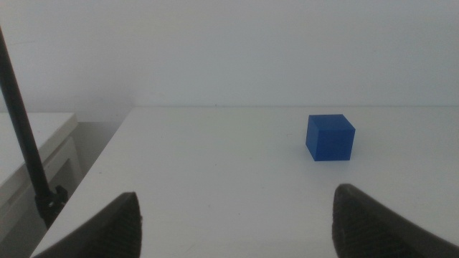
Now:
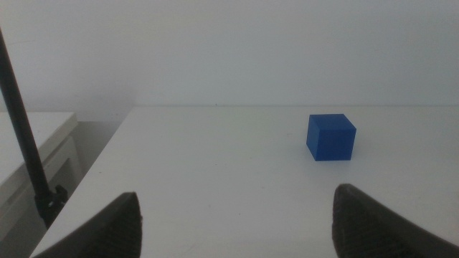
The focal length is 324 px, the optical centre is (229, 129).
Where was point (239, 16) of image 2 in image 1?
[239, 16]
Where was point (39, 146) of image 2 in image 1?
[40, 147]
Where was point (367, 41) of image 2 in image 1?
[366, 42]
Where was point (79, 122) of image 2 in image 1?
[79, 123]
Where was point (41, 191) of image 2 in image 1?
[42, 191]
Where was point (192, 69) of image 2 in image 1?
[192, 69]
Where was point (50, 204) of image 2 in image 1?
[50, 204]
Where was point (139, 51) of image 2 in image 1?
[139, 51]
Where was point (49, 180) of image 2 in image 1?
[50, 181]
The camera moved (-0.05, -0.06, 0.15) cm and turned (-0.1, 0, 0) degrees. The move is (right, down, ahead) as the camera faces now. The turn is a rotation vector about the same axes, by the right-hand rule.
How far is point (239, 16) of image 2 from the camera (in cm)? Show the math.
In image 1: (239, 16)
Lens distortion: small
With the camera's turn undone = (239, 16) rotated by (0.1, 0, 0) degrees = (239, 15)
Parallax in y = 15 - 16 = -1 px, too small to triangulate
Depth by eye ~ 57.0 cm
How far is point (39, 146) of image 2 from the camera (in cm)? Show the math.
In image 1: (40, 147)
Lens distortion: small
With the camera's turn undone = (40, 147) rotated by (0.1, 0, 0) degrees = (40, 146)
Parallax in x = 40 - 39 = 1 px, too small to triangulate
Depth by eye ~ 50.3 cm
